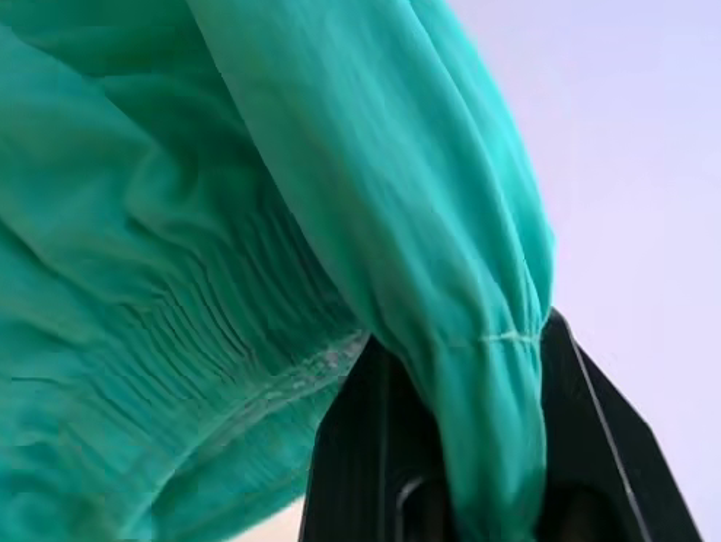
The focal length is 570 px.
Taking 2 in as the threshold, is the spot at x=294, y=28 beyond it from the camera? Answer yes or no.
yes

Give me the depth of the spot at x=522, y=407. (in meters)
0.060 m

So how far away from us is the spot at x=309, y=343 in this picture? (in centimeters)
10.1 cm

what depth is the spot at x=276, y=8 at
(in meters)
0.069 m

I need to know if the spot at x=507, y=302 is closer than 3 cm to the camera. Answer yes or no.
no

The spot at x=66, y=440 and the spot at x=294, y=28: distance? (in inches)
4.2 in

